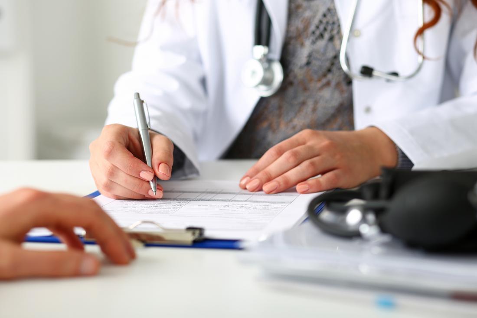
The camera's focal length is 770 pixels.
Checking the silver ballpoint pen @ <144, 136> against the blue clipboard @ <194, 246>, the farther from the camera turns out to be the silver ballpoint pen.
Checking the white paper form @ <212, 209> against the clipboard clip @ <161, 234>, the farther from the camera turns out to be the white paper form.
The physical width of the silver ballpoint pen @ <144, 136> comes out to 1 centimeter.
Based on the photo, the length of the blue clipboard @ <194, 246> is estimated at 27 centimeters.
